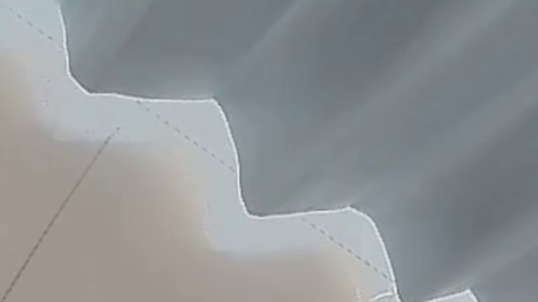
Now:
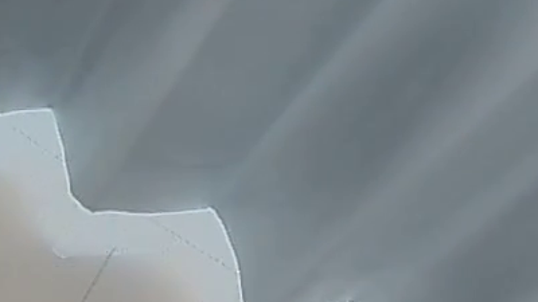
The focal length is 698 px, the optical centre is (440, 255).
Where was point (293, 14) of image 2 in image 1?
out of view
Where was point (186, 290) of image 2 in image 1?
[182, 180]
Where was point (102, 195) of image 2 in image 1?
[102, 77]
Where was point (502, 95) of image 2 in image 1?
out of view
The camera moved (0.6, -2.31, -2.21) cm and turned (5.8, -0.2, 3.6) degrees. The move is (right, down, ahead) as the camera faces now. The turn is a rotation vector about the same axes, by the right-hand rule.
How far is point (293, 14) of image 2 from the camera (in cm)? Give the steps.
Match in image 1: out of view, so can't triangulate
Depth ~ 54.2 cm
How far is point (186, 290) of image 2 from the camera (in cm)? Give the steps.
Match in image 1: (182, 180)
Lens distortion: too large to triangulate
Depth ~ 68.9 cm
